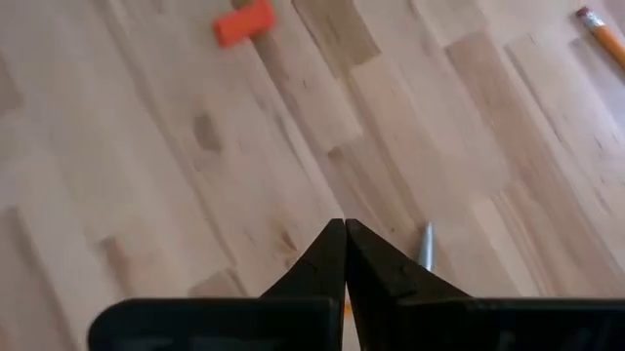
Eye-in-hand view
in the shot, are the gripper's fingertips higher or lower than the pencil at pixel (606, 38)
lower

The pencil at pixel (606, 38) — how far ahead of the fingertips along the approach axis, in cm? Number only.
17.7

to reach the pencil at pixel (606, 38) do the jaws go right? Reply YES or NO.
YES

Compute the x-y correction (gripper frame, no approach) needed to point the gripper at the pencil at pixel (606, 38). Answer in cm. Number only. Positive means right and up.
[21.8, 7.1]

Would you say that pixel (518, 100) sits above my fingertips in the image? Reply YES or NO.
YES

